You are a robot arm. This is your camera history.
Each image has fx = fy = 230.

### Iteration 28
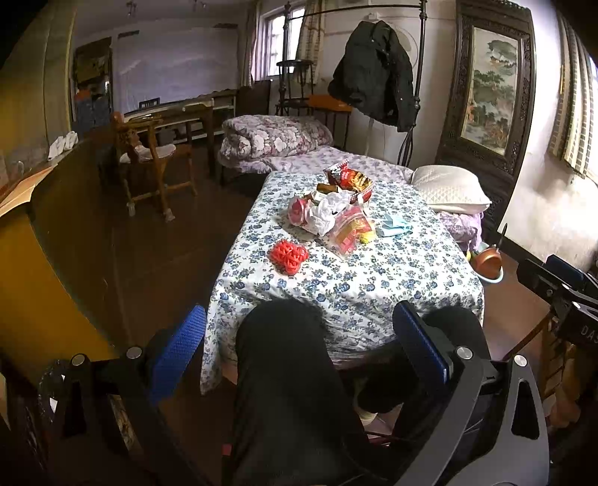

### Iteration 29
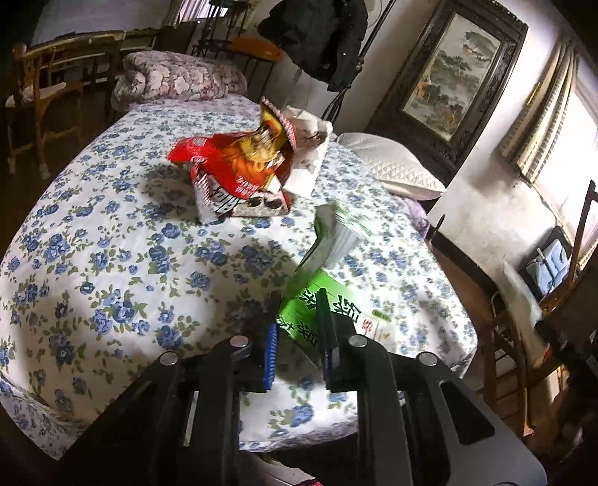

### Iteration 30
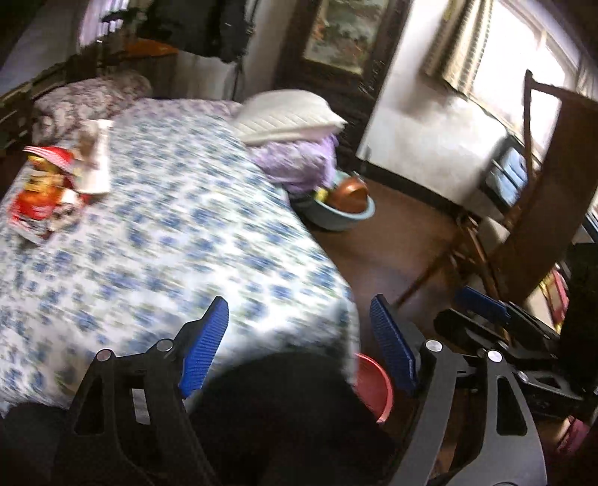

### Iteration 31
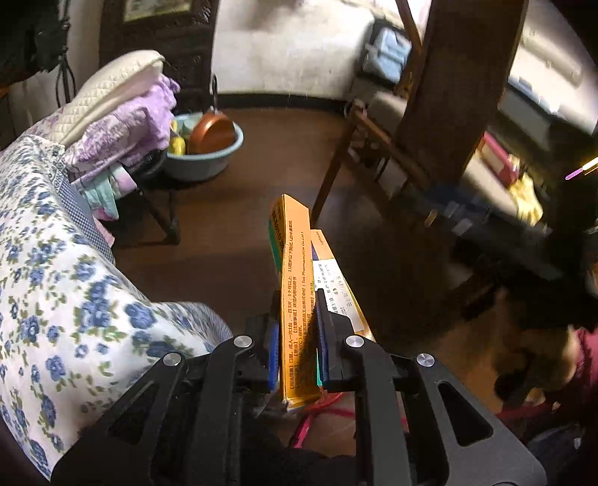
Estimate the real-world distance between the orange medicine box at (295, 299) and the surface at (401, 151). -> A straight line from the orange medicine box at (295, 299) to the surface at (401, 151) would be 47 cm long.
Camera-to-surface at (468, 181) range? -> Relative to the camera, the surface at (468, 181) sits at a depth of 32 cm.
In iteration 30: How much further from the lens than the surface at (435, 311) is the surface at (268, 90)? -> Relative to the surface at (435, 311), the surface at (268, 90) is further back by 33 cm.
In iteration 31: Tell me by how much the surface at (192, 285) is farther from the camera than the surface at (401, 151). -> Behind the surface at (401, 151), at a greater camera distance, sits the surface at (192, 285), by 14 cm.
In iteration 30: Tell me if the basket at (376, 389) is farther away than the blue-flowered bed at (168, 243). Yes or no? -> yes
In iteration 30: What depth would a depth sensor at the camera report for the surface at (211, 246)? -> Along the camera's viewing axis, the surface at (211, 246) is 20 cm out.
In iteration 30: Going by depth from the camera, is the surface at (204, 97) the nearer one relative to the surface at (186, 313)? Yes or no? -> no
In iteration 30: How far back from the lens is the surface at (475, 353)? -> Along the camera's viewing axis, the surface at (475, 353) is 9 cm out.
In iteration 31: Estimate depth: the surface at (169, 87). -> The surface at (169, 87) lies at roughly 66 cm from the camera.
